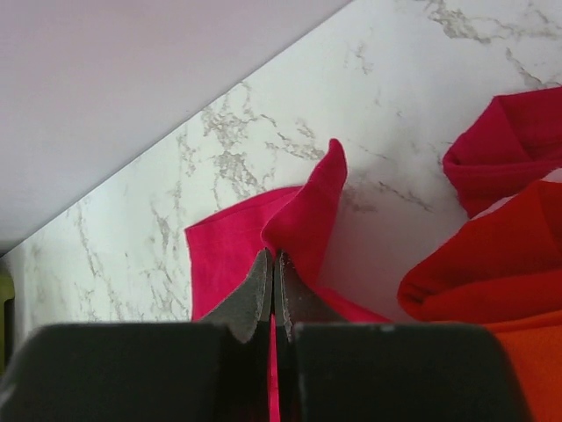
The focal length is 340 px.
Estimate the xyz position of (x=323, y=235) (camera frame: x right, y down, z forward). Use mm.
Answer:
(23, 12, 177)

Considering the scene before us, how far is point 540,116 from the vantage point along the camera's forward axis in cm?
14.1

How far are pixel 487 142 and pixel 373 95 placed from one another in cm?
7.0

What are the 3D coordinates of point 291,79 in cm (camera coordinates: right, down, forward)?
(0.8, -8.9, 23.0)

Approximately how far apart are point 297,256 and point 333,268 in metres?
0.053

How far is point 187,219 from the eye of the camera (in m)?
0.292

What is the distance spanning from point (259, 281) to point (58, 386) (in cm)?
7.8

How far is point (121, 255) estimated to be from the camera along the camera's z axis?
357mm

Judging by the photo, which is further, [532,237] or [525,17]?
[525,17]

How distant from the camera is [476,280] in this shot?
0.121 metres

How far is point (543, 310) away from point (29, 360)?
121 mm

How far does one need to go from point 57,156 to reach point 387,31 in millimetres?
302

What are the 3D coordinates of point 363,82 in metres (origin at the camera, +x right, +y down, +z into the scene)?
(0.049, -0.075, 0.197)

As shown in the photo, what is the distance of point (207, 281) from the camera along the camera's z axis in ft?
0.879

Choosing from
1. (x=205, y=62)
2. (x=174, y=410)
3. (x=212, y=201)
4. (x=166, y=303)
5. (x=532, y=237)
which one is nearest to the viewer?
(x=174, y=410)

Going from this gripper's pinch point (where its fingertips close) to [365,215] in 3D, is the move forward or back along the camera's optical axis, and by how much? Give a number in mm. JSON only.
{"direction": "forward", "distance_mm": 44}

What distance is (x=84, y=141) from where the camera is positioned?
30.2cm

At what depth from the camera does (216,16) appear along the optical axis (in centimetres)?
19.7

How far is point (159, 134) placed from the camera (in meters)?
0.317

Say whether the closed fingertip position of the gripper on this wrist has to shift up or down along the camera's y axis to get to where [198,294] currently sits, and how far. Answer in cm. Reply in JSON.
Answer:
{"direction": "down", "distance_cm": 4.5}

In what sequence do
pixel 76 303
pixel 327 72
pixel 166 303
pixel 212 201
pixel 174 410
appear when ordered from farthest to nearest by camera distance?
pixel 76 303 > pixel 166 303 > pixel 212 201 > pixel 327 72 > pixel 174 410

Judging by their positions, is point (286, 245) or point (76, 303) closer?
point (286, 245)

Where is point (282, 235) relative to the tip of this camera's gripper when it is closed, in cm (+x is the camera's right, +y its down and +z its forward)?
(0.3, -1.0, 0.3)

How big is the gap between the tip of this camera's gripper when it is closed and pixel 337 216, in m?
0.068

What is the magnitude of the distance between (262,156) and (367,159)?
0.079 m

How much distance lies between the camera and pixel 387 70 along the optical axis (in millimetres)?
189

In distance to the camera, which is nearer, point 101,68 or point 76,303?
point 101,68
